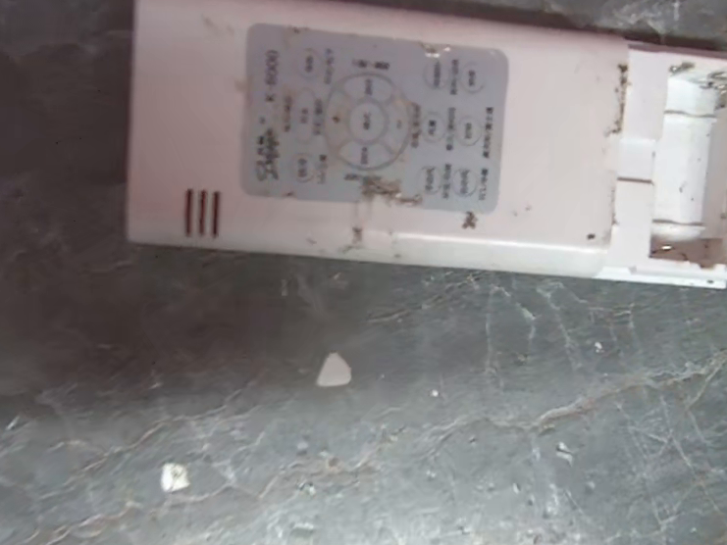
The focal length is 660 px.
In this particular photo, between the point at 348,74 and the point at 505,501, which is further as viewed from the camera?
the point at 505,501

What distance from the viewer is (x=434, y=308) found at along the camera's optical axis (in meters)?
0.18

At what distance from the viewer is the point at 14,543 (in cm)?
15.8

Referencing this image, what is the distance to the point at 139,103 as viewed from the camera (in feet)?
0.48

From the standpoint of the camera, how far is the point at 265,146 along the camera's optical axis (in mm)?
150

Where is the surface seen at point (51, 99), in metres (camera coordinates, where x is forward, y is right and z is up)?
(0.157, -0.075, 0.039)

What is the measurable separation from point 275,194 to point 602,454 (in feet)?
0.37

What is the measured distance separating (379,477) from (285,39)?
10.5 centimetres

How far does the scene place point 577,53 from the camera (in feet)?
0.53

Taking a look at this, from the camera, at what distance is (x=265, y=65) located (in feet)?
0.49

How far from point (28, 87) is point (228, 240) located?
6.0 cm

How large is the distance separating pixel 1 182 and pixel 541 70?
5.13 inches

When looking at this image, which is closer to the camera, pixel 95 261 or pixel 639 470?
pixel 95 261

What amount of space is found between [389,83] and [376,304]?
0.05m

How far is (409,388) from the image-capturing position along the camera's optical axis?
0.17 m

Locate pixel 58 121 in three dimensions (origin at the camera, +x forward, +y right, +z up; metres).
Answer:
(0.157, -0.074, 0.034)

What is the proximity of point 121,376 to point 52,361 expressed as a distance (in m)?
0.02

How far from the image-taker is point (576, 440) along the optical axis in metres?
0.18

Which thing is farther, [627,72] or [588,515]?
[588,515]

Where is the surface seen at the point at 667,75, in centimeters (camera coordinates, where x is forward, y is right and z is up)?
(16.9, 7.3, 4.4)

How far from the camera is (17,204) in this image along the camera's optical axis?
0.512ft
